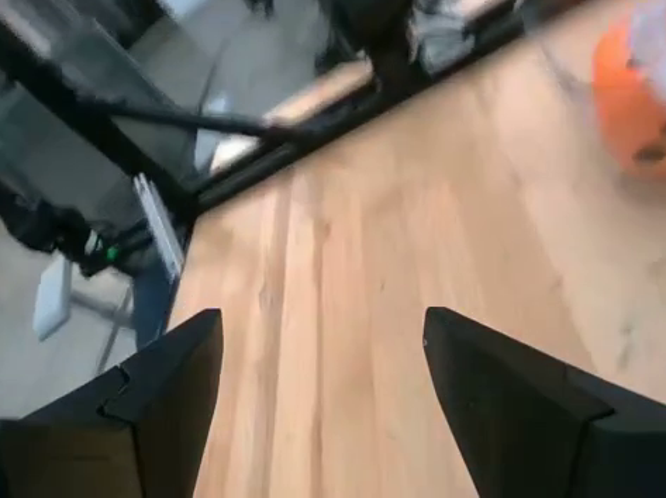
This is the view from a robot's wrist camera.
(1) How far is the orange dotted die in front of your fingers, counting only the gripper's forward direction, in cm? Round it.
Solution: Approximately 19 cm
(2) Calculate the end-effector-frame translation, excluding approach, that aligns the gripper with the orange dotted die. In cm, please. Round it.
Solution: 21 cm right and 3 cm up
